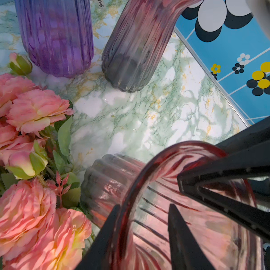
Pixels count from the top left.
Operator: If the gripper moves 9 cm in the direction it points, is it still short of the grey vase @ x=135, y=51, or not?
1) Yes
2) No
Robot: 1)
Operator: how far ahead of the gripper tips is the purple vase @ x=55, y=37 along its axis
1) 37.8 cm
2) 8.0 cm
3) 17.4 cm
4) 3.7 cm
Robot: 3)
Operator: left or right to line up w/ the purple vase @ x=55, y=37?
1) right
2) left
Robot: 2)
